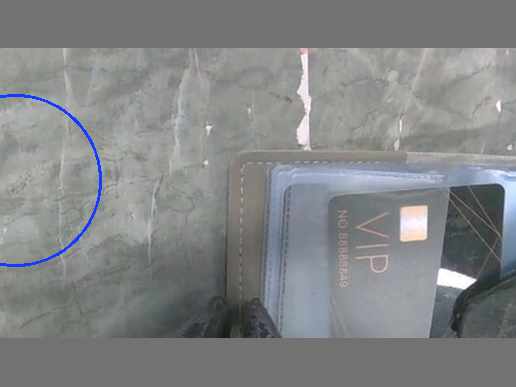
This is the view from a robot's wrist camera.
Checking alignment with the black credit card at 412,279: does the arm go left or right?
right
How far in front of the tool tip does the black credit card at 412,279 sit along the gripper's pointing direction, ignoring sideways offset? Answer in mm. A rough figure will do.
12 mm
